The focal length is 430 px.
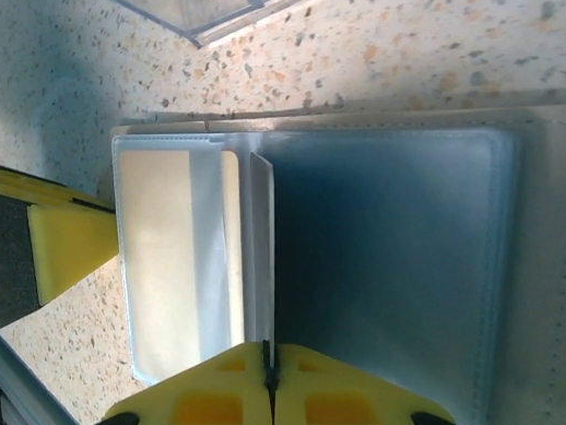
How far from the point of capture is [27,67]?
8.76 inches

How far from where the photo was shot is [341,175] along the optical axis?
0.11 meters

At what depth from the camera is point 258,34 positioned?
122 millimetres

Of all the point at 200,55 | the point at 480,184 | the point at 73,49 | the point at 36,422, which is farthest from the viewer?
the point at 36,422

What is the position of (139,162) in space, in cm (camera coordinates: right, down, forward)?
(-5.0, -1.8, 14.7)

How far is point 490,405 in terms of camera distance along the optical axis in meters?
0.10

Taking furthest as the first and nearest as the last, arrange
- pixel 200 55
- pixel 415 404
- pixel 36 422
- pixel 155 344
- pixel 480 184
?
pixel 36 422
pixel 155 344
pixel 200 55
pixel 480 184
pixel 415 404

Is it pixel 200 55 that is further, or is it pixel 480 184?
pixel 200 55

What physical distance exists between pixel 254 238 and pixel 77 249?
0.241ft

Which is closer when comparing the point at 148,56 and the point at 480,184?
the point at 480,184

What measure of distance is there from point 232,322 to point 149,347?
50 mm

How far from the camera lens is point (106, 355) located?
0.21 meters

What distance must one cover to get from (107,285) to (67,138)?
75mm

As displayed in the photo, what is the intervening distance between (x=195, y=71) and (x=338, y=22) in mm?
55

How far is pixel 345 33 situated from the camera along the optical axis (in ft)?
0.34

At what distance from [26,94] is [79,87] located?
61 millimetres

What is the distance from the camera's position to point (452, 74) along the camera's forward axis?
0.298 feet

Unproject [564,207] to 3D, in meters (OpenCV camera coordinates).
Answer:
(0.053, -0.001, 0.082)

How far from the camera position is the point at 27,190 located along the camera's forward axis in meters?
0.16

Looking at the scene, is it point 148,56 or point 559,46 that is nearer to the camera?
point 559,46

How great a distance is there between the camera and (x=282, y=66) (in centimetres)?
11.8

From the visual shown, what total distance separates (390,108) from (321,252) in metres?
0.04

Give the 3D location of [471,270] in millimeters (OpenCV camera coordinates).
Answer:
(40, 12, 93)
